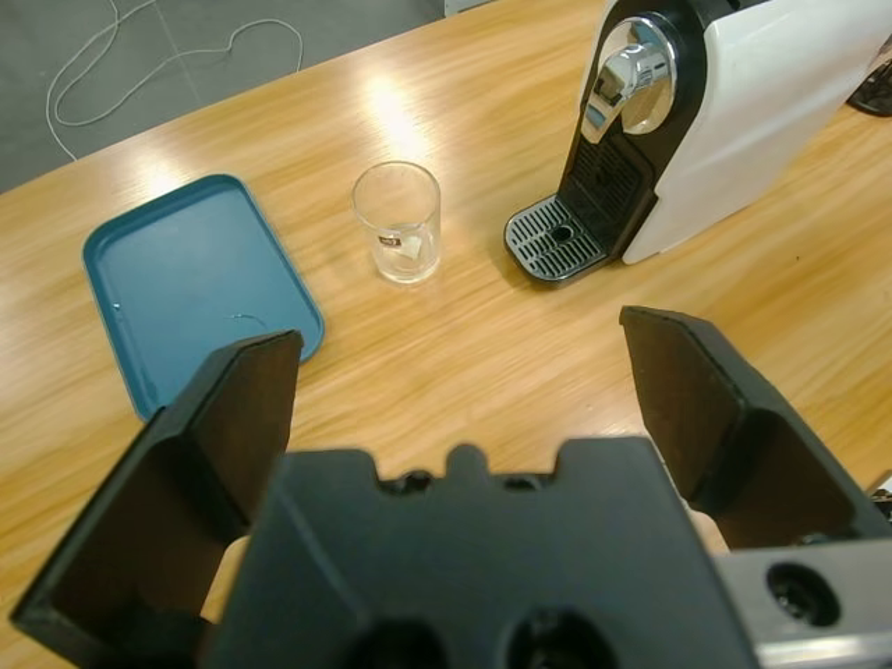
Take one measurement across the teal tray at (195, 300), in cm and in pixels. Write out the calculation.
Real size ≈ 17.4 cm
Edge pixels: (104, 325), (288, 256)
Size in pixels = sqrt((288 - 104)^2 + (325 - 256)^2) = 197 px
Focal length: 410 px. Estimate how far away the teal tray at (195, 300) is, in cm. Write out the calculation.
Distance = focal length * real size / size in pixels = 410 * 17.4 / 197 = 36.2 cm
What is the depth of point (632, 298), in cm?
39.6
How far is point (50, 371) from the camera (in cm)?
36.6
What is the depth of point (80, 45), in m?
1.59
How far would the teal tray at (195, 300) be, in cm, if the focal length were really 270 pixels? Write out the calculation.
Distance = focal length * real size / size in pixels = 270 * 17.4 / 197 = 23.8 cm
